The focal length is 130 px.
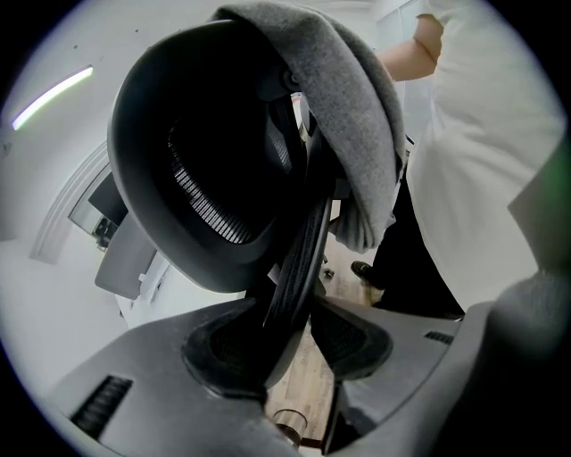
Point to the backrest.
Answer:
(206,134)

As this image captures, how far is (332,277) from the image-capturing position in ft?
3.788

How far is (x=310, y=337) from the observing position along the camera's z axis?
877mm

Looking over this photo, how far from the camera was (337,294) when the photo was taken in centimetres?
103.8
